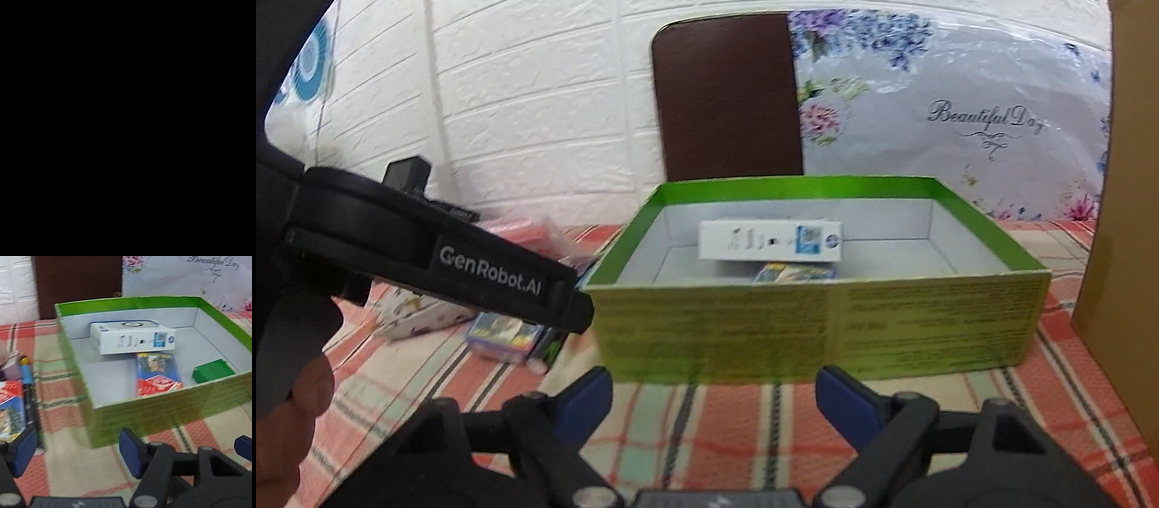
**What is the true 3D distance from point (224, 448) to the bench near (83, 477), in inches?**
around 6.5 in

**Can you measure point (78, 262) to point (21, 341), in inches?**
around 7.1 in

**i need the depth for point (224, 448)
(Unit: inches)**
around 9.9 in

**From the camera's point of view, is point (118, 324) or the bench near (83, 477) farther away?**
point (118, 324)

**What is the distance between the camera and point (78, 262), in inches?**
around 15.1 in

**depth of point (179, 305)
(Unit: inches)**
around 16.0 in

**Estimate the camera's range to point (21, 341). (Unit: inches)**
around 14.2 in

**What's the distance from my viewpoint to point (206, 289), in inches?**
around 20.2 in

